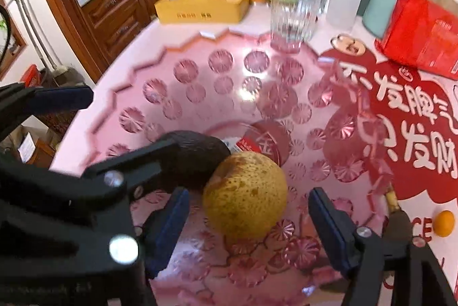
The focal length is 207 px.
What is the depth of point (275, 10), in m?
0.295
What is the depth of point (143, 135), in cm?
20.0
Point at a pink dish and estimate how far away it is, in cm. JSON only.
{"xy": [194, 78], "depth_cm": 23.5}
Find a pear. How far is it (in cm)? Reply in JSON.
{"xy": [245, 196], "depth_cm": 13.6}
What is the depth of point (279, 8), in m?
0.285
